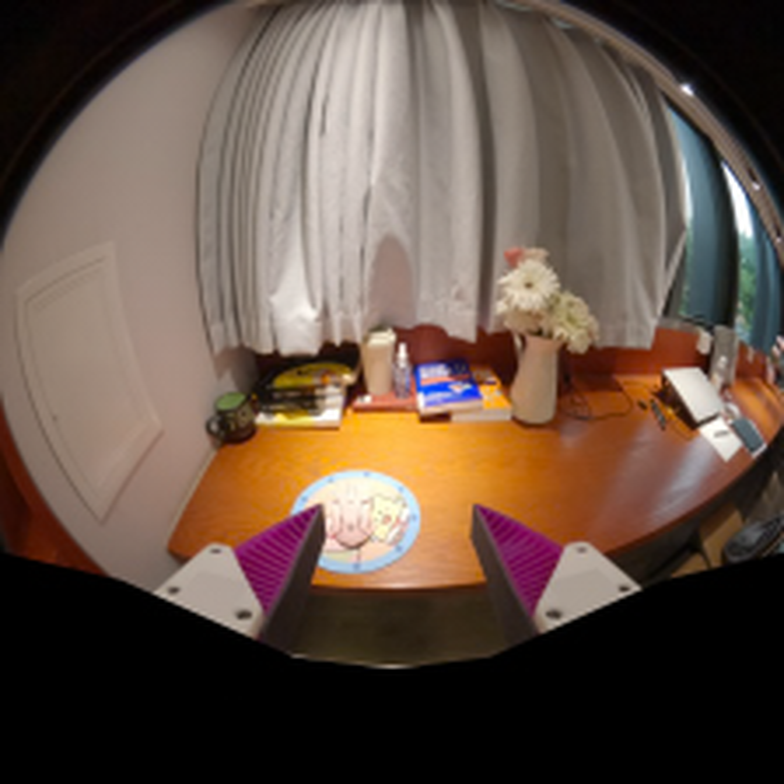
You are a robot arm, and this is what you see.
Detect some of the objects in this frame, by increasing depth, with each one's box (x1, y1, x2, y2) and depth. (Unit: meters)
round cartoon placemat: [294, 469, 420, 574]; 0.472 m
white flower: [497, 259, 560, 315]; 0.508 m
white flower: [542, 290, 598, 354]; 0.516 m
white flower: [504, 312, 539, 332]; 0.566 m
dark green mug: [206, 392, 256, 444]; 0.616 m
white flower vase: [511, 336, 564, 424]; 0.646 m
beige container: [360, 329, 396, 396]; 0.690 m
yellow book: [452, 364, 511, 424]; 0.701 m
yellow book: [256, 396, 346, 427]; 0.702 m
clear spray bottle: [392, 343, 410, 399]; 0.712 m
blue book: [413, 360, 483, 416]; 0.739 m

